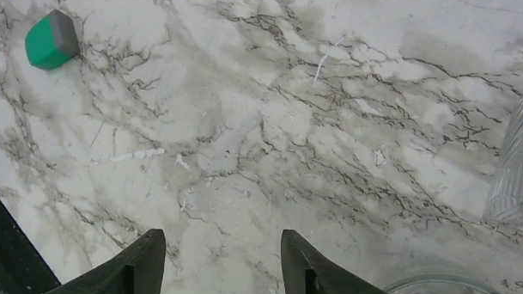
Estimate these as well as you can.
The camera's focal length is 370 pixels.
the green block @ (51, 39) span across	2.2 in
the green block @ (51, 39) depth from viewpoint	14.2 in
